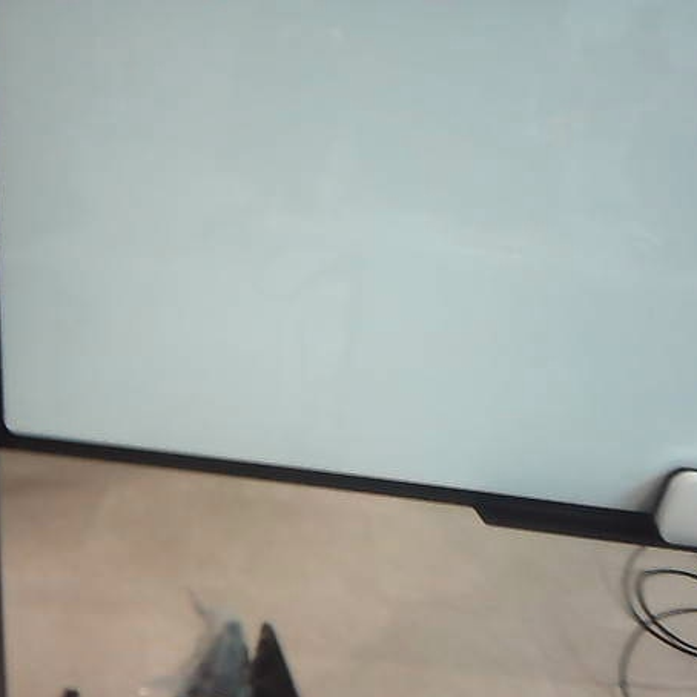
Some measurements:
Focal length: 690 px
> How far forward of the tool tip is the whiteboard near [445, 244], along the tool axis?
39.2 centimeters.
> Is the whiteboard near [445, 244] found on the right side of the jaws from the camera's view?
Yes.
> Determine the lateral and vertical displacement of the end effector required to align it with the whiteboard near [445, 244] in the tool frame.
9.5 centimeters to the right / 7.6 centimeters down.
